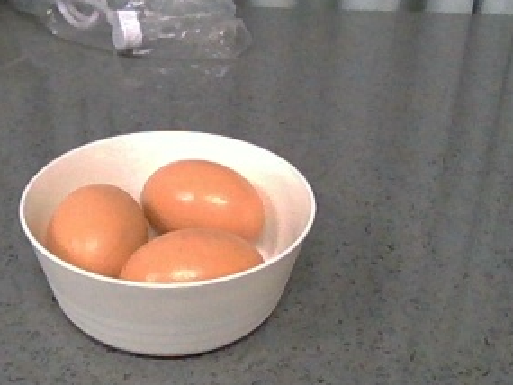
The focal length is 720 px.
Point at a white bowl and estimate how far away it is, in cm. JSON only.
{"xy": [132, 315], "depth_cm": 25.6}
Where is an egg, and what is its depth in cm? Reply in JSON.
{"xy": [193, 193], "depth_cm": 31.0}
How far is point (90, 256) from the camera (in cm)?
27.8
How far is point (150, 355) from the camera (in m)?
0.27
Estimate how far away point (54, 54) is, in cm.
57.4
